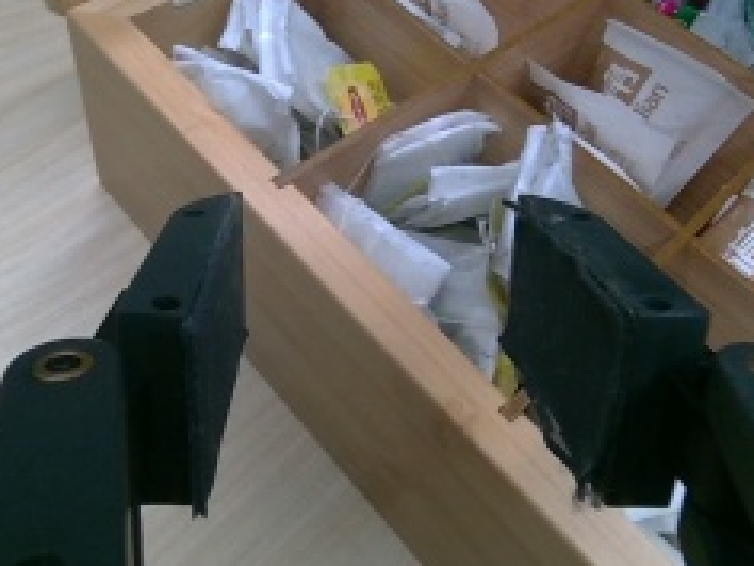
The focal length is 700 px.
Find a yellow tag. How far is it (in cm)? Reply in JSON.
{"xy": [359, 94], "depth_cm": 20.0}
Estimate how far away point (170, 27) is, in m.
0.199
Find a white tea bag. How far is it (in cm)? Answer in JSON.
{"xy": [410, 263], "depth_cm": 15.8}
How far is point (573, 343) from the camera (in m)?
0.085
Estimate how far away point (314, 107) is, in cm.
18.7
